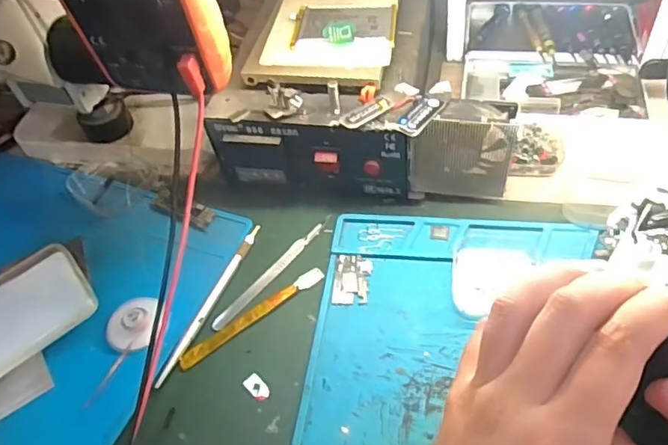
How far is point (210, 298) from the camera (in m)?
0.412
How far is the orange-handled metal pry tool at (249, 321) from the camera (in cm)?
40.5
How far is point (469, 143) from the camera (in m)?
0.425
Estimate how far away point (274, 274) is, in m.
0.429
